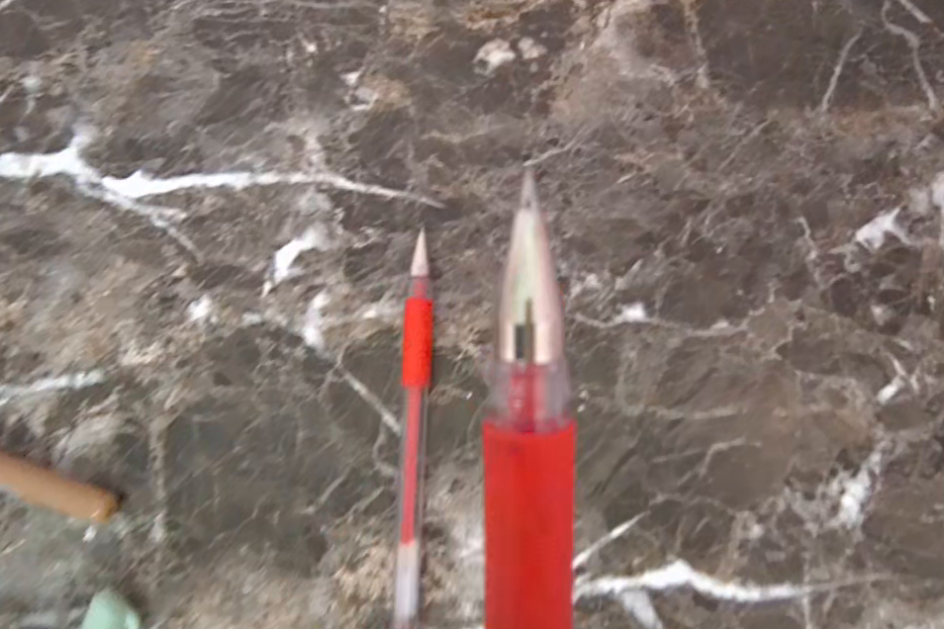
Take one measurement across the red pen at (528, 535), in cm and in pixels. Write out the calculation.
Real size ≈ 1.0 cm
Endpoints: (486, 535), (572, 535)
Apparent size = 572 - 486 = 86 px
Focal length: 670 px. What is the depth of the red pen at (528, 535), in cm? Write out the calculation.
Depth = focal length × real size / apparent size = 670 × 1.0 / 86 = 7.8 cm
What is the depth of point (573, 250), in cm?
24.9
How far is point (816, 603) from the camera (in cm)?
22.4
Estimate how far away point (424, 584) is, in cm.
22.7
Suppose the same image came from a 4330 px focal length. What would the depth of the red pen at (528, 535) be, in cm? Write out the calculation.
Depth = focal length × real size / apparent size = 4330 × 1.0 / 86 = 50.3 cm
